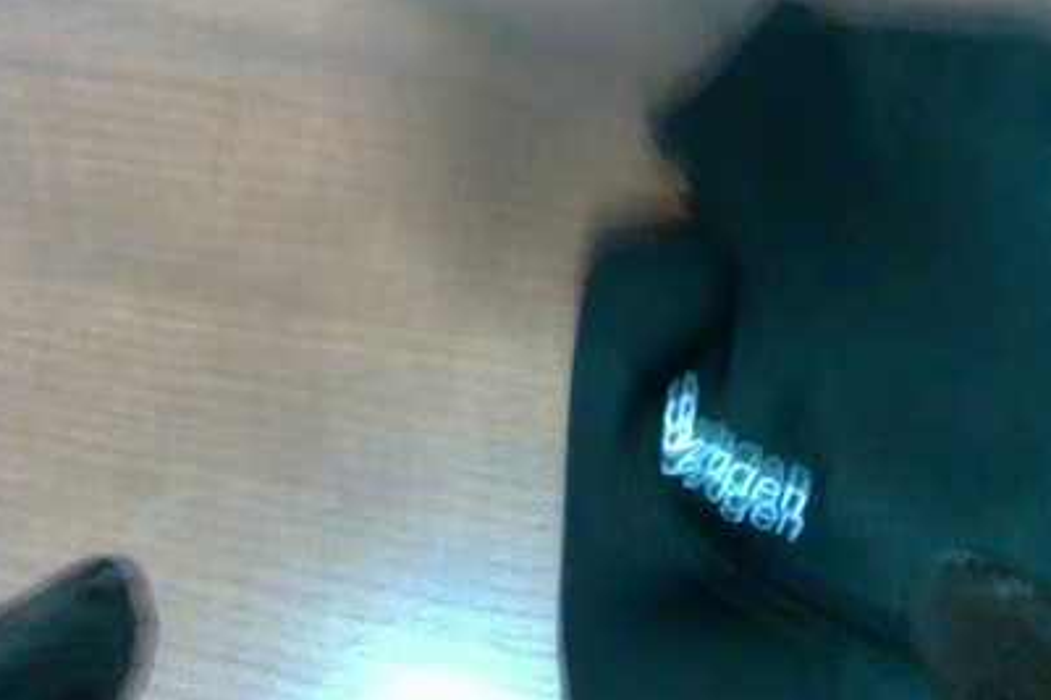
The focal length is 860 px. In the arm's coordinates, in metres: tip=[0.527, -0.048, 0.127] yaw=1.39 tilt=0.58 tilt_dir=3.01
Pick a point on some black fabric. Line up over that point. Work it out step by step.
Black fabric: at (1007, 287)
Spot straight below the gripper: (549, 487)
Error right in the image: about 0.122 m
Error up in the image: about 0.054 m
Image right, in the arm's axes = (cos(yaw), sin(yaw)) = (cos(1.39), sin(1.39)) = (0.180, 0.984)
Image up, in the arm's axes = (-sin(yaw), cos(yaw)) = (-0.984, 0.180)
Move = error right * image right + error up * image up = 0.122 * (0.180, 0.984) + 0.054 * (-0.984, 0.180) = (-0.031, 0.130) m
Target = tip + move = (0.527, -0.048) + (-0.031, 0.130) = (0.496, 0.082) m
Length of the move = sqrt((-0.031)^2 + 0.130^2) = 0.134 m
Lined up already (within 0.02 m)? 0.134 >= 0.02, so no
